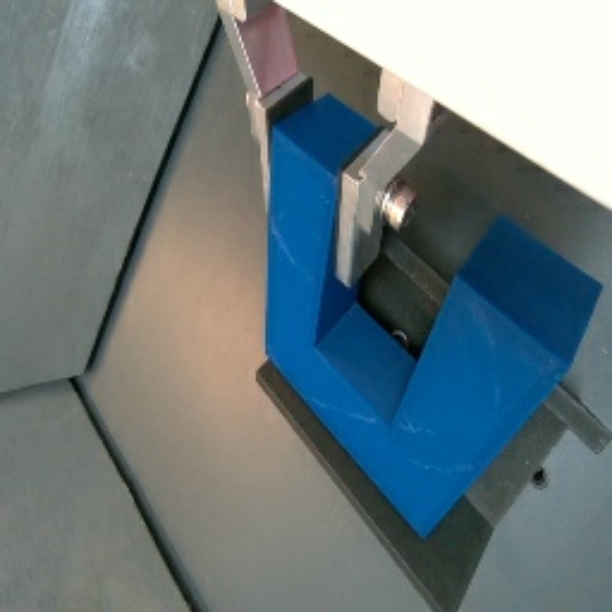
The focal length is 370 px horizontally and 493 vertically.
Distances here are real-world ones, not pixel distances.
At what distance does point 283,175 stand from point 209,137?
0.493 ft

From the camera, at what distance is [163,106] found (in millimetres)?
259

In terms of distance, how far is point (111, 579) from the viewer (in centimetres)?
25.9

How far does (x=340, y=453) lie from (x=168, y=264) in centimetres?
17.0

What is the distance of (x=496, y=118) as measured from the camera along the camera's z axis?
0.220 ft

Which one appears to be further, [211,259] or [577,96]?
[211,259]

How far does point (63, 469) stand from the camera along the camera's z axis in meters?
0.290

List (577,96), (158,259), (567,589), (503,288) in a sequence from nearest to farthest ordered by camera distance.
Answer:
(577,96), (503,288), (567,589), (158,259)

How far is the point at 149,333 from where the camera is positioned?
285 mm

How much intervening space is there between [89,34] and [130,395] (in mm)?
194

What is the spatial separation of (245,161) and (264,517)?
0.568ft

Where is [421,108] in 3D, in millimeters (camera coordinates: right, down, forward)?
(31, -37, 94)

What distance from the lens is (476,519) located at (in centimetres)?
17.1

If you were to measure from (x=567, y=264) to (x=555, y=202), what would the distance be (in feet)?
0.249

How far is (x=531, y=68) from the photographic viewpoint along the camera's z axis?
6.0 cm

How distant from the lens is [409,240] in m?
0.196

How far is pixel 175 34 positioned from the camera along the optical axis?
0.247 metres

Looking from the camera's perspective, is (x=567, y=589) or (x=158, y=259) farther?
(x=158, y=259)

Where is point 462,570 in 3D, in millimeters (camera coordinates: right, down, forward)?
(71, 86, 160)

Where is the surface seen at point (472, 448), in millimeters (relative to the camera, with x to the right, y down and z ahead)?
(55, 34, 118)

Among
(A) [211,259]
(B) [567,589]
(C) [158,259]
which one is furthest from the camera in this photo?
(C) [158,259]

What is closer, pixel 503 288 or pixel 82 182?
pixel 503 288

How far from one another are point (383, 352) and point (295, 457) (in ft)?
0.303
